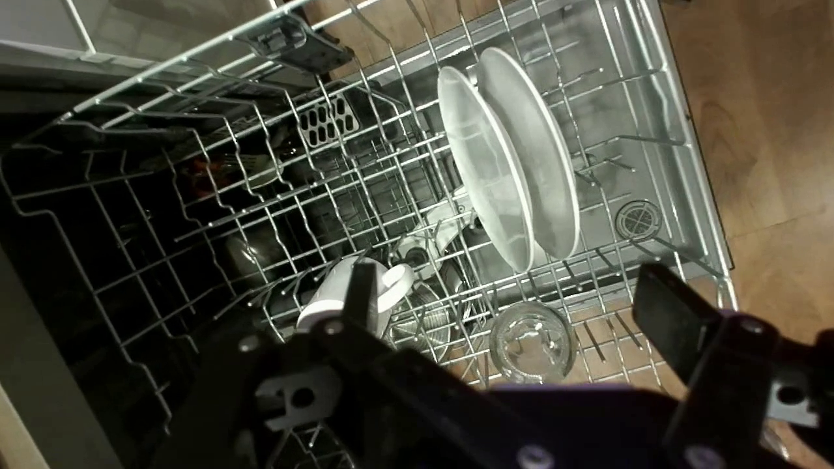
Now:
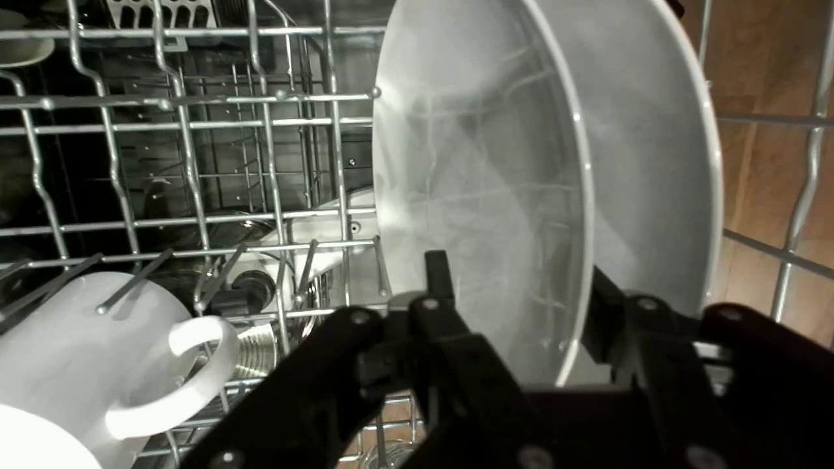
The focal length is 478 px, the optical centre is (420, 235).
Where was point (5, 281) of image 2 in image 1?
[305, 279]
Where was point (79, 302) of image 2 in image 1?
[342, 270]
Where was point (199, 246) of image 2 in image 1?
[383, 239]
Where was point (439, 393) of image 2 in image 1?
on the gripper
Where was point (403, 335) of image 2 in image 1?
on the gripper
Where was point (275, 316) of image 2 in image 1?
[429, 263]
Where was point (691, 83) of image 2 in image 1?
[535, 94]
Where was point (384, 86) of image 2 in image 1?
[448, 129]
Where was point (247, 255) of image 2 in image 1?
[408, 238]
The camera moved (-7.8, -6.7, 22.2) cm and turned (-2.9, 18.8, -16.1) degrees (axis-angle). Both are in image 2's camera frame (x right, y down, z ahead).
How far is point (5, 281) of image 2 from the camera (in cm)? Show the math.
Same point in image 1: (305, 279)
Lens distortion: small
Without the rotation = (305, 279) rotated by (2.9, -18.8, 16.1) degrees = (114, 197)
Parallax in x = 114 - 5 = 109 px
Pixels from centre = 114 - 420 = -306 px
Depth = (focal length · move right - pixels from centre · move ahead) / parallax = (478 · (-7.8) - (-306) · 22.2) / 109 = (-3728.4 - (-6793.2)) / 109 = 3064.8 / 109 = 28.1 cm
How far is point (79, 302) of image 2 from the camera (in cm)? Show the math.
Same point in image 1: (342, 270)
Lens distortion: small
Without the rotation = (342, 270) rotated by (2.9, -18.8, 16.1) degrees = (163, 199)
Parallax in y = 199 - 302 = -103 px
Pixels from centre = 199 - 235 = -36 px
Depth = (focal length · move down - pixels from centre · move ahead) / parallax = (478 · (-6.7) - (-36) · 22.2) / (-103) = (-3202.6 - (-799.2)) / (-103) = -2403.4 / (-103) = 23.3 cm
